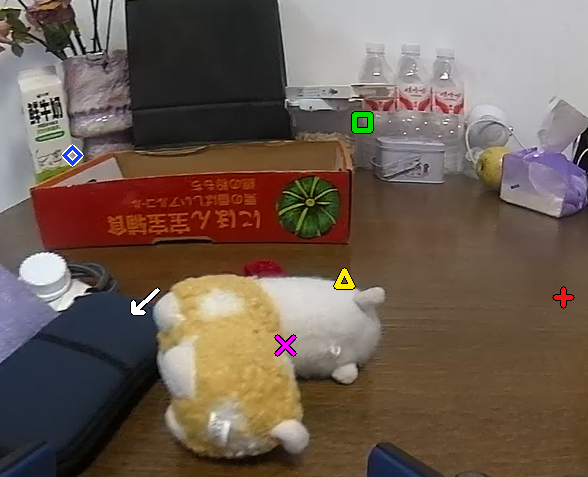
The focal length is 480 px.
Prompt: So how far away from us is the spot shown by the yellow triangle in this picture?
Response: About 387 mm.

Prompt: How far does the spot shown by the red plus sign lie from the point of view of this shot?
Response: About 357 mm.

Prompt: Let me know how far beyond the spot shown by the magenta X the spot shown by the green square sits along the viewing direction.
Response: About 571 mm.

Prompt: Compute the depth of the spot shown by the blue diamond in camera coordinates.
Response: About 765 mm.

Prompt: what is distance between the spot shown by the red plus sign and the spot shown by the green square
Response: About 502 mm.

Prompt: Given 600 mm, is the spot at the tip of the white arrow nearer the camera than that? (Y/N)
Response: Y.

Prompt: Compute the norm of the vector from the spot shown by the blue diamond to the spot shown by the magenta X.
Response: About 694 mm.

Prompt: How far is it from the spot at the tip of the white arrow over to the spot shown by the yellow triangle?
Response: About 181 mm.

